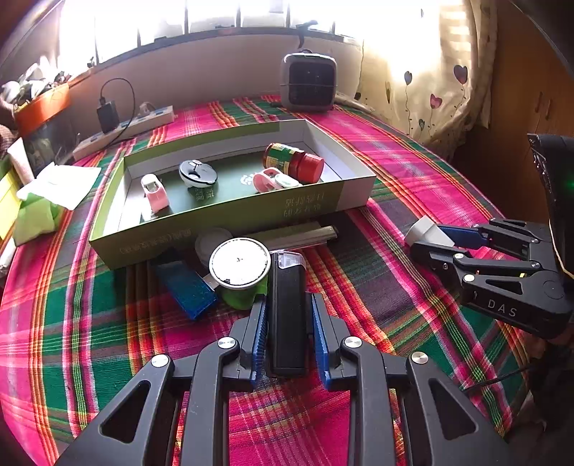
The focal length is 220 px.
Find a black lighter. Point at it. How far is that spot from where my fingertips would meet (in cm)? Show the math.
Where the fingertips would meet: pixel (286, 301), depth ≈ 13.1 cm
Black lighter: pixel (286, 304), depth ≈ 10.2 cm
Forward = object depth - fingertip depth = 10.2 - 13.1 = -2.9 cm
Right of the fingertips ≈ 0.0 cm
Down from the fingertips ≈ -0.6 cm
Distance = √(forward² + right² + down²) = √((-2.9)² + 0.0² + (-0.6)²) = 3.0 cm
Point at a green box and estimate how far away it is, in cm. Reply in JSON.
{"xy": [120, 238], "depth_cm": 12.3}
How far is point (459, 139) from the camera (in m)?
0.651
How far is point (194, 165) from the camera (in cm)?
20.3
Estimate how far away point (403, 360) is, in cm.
6.8
